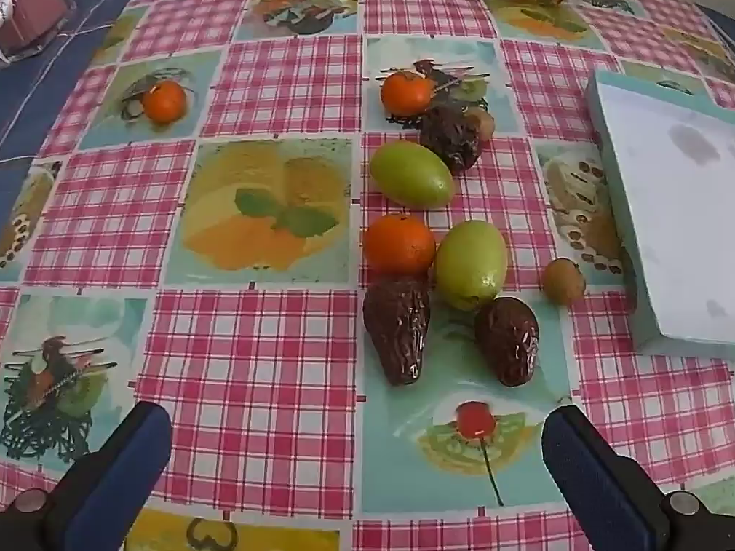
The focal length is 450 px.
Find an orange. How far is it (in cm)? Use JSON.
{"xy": [400, 243], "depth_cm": 23.1}
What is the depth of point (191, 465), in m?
0.206
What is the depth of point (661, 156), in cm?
29.6
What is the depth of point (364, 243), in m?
0.244
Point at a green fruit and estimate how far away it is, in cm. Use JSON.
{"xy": [473, 252], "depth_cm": 22.5}
